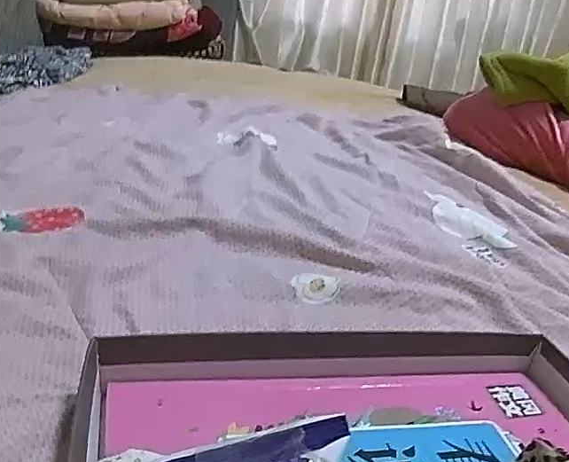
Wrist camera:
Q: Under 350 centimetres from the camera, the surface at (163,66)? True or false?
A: True
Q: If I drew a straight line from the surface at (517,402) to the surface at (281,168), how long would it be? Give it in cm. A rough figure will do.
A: 38
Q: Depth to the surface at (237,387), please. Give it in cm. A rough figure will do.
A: 30
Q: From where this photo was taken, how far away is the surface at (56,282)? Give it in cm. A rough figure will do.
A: 36
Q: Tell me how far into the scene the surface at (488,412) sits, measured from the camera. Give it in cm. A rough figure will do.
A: 31
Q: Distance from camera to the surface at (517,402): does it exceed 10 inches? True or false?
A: True
